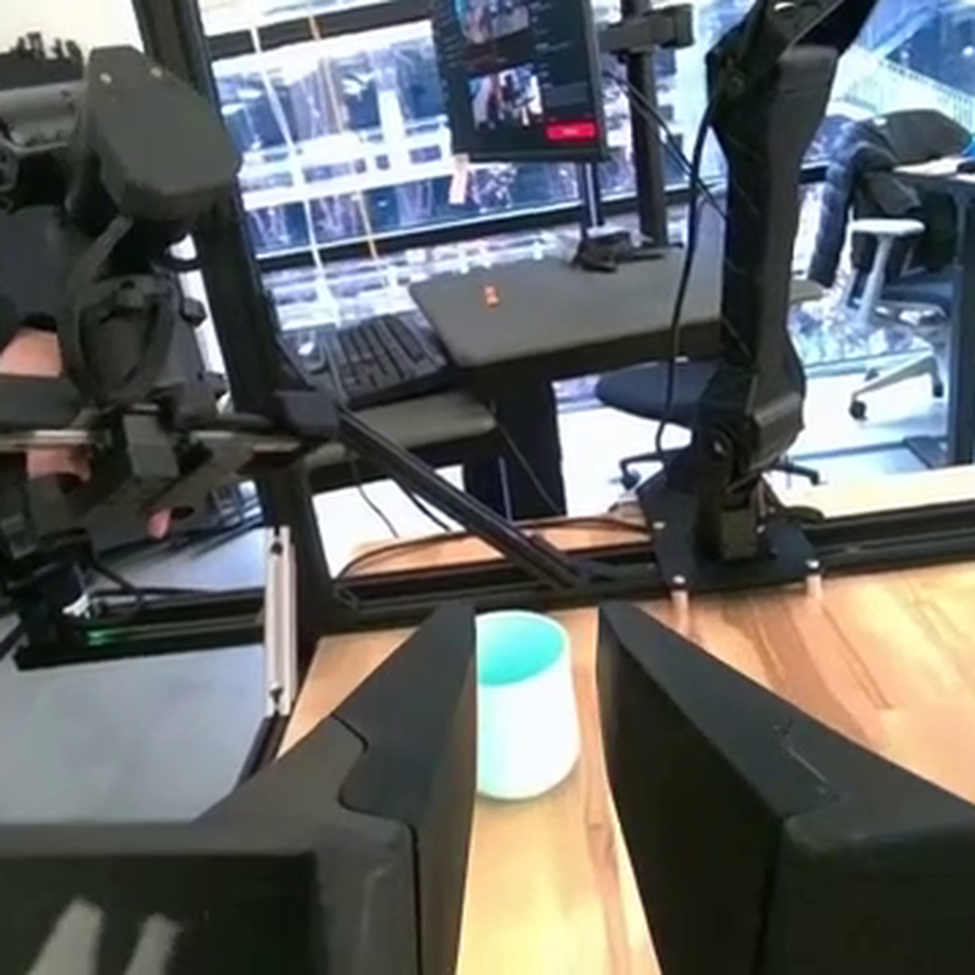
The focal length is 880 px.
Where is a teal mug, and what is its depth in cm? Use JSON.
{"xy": [521, 702], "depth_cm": 51.2}
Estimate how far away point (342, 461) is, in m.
1.080
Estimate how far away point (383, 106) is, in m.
3.407
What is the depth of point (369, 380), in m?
1.243
